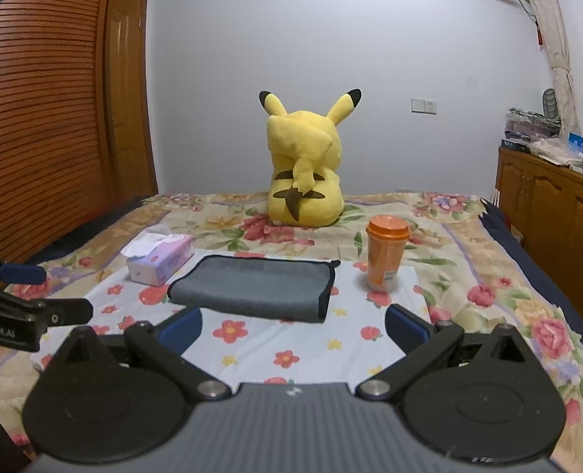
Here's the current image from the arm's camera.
the surface at (228, 131) vs the surface at (158, 288) closest	The surface at (158, 288).
dist the surface at (215, 72) to the surface at (158, 288)	5.4 feet.
the surface at (129, 81) camera distance	4.9 feet.
distance from camera to the surface at (425, 110)	4.9 feet.
distance from camera to the surface at (212, 12)	4.6 feet.
camera range to the surface at (215, 72)	5.3 feet.
range to the surface at (358, 18)	4.3 feet.
